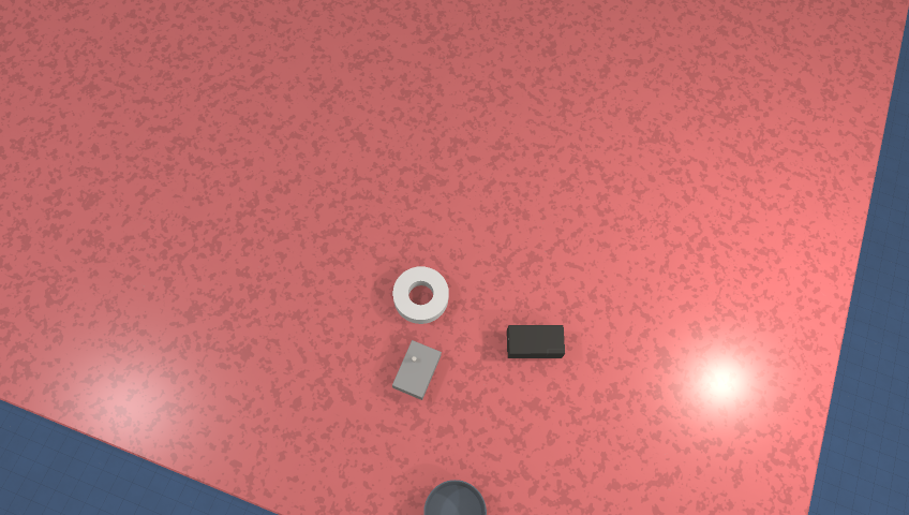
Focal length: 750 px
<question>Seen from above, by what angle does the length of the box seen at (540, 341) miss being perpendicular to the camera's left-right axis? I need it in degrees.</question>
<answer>85</answer>
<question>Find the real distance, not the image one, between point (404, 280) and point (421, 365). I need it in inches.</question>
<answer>4.4</answer>
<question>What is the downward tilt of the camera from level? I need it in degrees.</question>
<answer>69</answer>
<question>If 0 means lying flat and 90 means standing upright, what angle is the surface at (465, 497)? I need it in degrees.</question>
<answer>0</answer>
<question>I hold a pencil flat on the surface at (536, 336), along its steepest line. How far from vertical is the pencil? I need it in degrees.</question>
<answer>90</answer>
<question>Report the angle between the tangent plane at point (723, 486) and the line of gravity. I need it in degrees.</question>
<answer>90</answer>
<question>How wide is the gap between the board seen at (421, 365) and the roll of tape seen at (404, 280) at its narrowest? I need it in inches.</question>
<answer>1.0</answer>
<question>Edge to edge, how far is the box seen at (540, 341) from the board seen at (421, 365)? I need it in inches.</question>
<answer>3.3</answer>
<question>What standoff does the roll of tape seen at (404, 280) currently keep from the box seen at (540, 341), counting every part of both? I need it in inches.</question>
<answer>3.2</answer>
